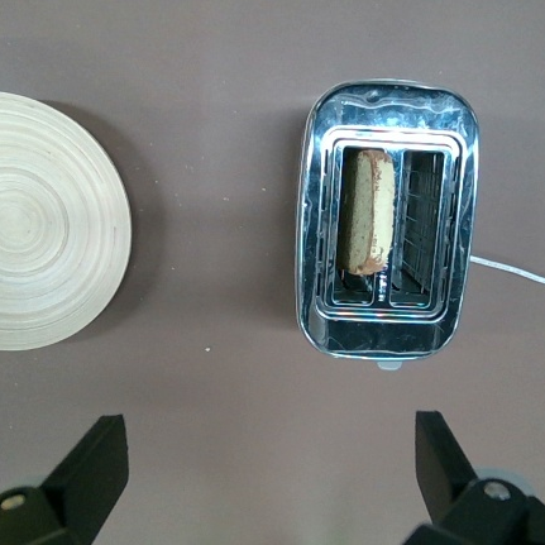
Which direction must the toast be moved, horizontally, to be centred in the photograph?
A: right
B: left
B
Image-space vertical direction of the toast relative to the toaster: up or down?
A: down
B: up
B
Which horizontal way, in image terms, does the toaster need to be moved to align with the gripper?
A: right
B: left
B
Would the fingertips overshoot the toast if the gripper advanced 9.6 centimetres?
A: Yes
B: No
B
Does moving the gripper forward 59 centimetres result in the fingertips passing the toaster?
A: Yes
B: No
A
